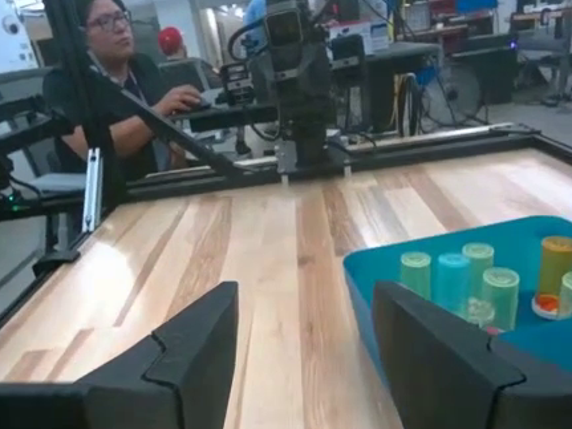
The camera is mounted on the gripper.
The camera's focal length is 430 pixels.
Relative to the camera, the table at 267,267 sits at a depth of 48.4 centimeters.
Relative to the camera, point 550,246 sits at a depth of 32.6 centimeters.
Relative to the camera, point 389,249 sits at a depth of 35.4 centimeters.
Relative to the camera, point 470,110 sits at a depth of 372.7 centimeters.
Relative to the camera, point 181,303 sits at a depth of 43.6 centimeters.
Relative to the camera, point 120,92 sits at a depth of 66.9 centimeters.
